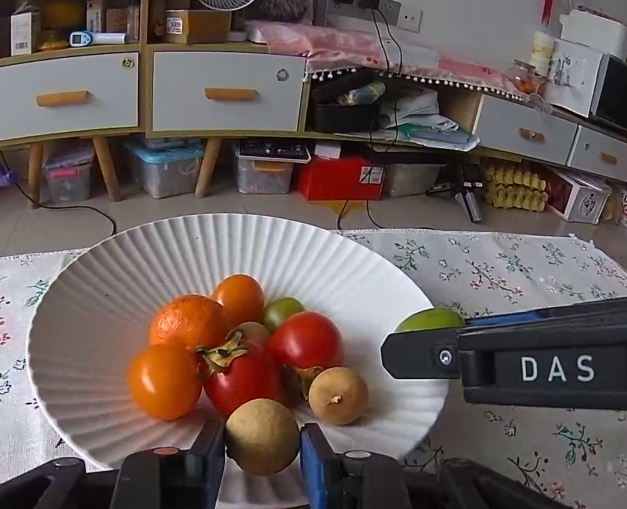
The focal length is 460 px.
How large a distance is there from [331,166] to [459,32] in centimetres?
72.3

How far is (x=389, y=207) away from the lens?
1.288 m

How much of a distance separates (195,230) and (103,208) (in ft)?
2.920

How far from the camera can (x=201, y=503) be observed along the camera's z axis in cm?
9.2

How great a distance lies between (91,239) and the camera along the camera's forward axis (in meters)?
0.930

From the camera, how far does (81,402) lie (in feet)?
0.538

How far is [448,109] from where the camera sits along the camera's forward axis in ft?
4.320

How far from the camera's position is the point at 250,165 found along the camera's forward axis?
117.0 centimetres

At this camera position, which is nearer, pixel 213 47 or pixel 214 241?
pixel 214 241

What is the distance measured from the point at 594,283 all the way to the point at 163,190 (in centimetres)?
99.8

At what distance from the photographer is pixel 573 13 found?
52.88 inches

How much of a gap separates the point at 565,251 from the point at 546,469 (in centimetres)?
32.3

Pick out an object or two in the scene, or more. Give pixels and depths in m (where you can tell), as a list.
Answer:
- dimpled orange mandarin (189, 322): 0.202 m
- wide white ribbed ceramic bowl (79, 337): 0.199 m
- dried calyx (227, 355): 0.185 m
- small green tomato (283, 310)

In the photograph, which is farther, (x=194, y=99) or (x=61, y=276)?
(x=194, y=99)

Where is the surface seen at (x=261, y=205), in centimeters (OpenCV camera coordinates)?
(-13.3, -12.9, 117.7)

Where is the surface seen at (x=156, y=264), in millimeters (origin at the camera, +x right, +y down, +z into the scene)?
(-93, 5, 264)

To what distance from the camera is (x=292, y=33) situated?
3.402ft

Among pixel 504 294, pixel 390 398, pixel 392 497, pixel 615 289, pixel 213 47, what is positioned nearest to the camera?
pixel 392 497
